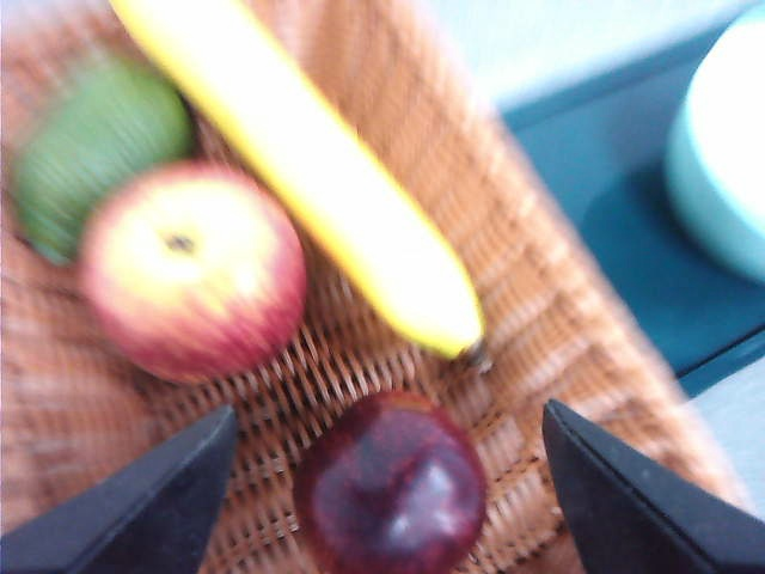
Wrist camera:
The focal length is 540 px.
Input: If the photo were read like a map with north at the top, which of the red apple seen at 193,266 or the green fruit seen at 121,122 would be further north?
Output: The green fruit
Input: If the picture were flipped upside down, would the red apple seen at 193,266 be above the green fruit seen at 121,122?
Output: Yes
